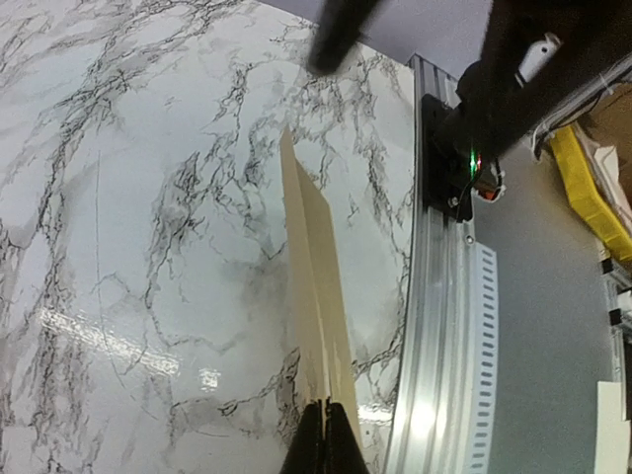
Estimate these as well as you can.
- Along the viewing direction, how far away is the surface at (154, 16) (centimeters)? Return JSON.
- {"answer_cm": 30.8}
- From where this photo was taken, how far away is the surface at (253, 394) (centimeters)? Return JSON.
- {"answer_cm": 21.1}
- In this image, which is closer: the surface at (139, 134) or the surface at (190, 315)? Return JSON.
- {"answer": "surface at (190, 315)"}
- In three-dimensional space, how far apart are the surface at (430, 183) and the surface at (253, 394) (centimeters)? Return JSON.
- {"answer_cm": 27.9}
- What distance is the surface at (594, 189) from the camera at (centimeters)? Return JSON.
- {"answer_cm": 45.3}
- Say the depth of the surface at (263, 341). (in centimeters) Return JSON.
- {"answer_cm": 22.8}
- Estimate the camera's range to the surface at (430, 183). (in centimeters) Return JSON.
- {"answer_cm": 35.4}
- What's the 3D distance the surface at (594, 189) to the surface at (190, 315) (centimeters)? Return JSON.
- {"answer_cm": 64.1}
